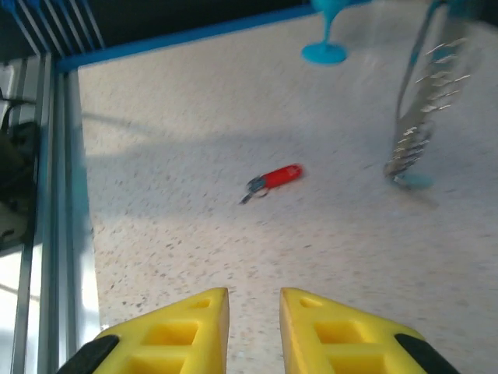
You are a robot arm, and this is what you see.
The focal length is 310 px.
Q: Please say distance from gripper finger tip until the red key. In cm, please. Digits only.
A: 23.7
Q: Relative to the hand, does the pale green tag fall on the left or right?
A: right
Q: What advance is still needed to bring the fingertips level with the pale green tag, in cm? Digits only.
A: 22.8
